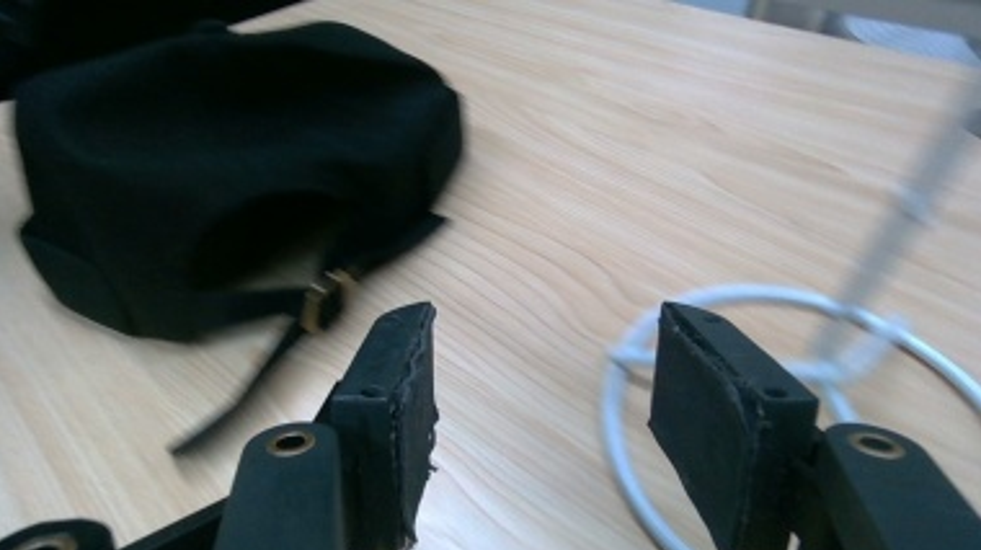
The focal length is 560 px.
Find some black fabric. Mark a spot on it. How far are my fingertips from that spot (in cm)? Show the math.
Where the fingertips would meet: at (541, 342), depth ~ 11.2 cm
Black fabric: at (215, 143), depth ~ 23.3 cm
Ahead = object depth - fingertip depth = 23.3 - 11.2 = 12.1 cm
Right of the fingertips ~ -12.6 cm
Down from the fingertips ~ -7.6 cm
Distance = sqrt(ahead**2 + right**2 + down**2) = sqrt(12.1**2 + (-12.6)**2 + (-7.6)**2) = 19.1 cm
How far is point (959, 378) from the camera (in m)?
0.198
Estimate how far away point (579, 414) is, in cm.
20.0
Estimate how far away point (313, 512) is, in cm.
5.7
